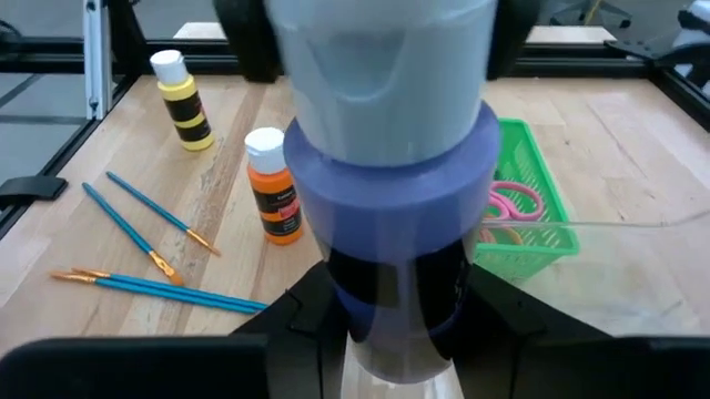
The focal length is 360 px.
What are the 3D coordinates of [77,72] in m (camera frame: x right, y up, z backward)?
(-0.401, 0.185, -0.511)

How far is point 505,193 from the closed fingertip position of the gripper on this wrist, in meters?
0.222

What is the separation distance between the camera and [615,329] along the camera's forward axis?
255 mm

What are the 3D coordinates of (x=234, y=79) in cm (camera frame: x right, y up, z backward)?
(-16.8, 16.9, -49.4)

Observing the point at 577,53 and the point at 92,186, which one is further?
the point at 577,53

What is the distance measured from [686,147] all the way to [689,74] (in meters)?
0.176

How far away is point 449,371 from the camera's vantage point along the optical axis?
23.5 centimetres

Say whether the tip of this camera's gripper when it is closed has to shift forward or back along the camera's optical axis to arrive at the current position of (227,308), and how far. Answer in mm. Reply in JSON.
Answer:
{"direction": "forward", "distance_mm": 155}

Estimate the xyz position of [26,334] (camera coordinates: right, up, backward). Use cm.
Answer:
(-23.3, -9.3, -25.1)

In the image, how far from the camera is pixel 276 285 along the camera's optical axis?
279 millimetres

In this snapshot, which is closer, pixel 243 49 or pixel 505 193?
pixel 243 49

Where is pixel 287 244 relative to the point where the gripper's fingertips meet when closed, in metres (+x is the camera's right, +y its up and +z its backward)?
(-0.069, -0.018, -0.197)

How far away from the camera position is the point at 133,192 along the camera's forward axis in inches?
13.52

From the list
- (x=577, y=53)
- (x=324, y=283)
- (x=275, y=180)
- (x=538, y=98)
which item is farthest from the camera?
(x=577, y=53)

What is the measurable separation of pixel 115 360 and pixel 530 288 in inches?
11.57

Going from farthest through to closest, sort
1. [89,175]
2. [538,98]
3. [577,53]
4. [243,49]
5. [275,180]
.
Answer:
[577,53], [538,98], [89,175], [275,180], [243,49]

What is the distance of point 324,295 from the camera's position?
0.073 m

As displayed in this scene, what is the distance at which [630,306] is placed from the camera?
0.877 feet

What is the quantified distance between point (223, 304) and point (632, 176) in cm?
40.8

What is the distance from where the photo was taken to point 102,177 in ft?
1.184

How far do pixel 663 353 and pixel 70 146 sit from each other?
19.91 inches

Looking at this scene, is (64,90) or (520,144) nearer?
(520,144)

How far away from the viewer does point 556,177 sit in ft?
1.193

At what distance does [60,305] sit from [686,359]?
34.9 cm

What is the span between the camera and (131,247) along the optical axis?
0.302 metres

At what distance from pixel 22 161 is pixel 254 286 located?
314 mm

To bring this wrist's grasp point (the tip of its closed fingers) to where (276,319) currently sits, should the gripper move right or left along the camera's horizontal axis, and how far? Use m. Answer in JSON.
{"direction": "left", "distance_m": 0.025}
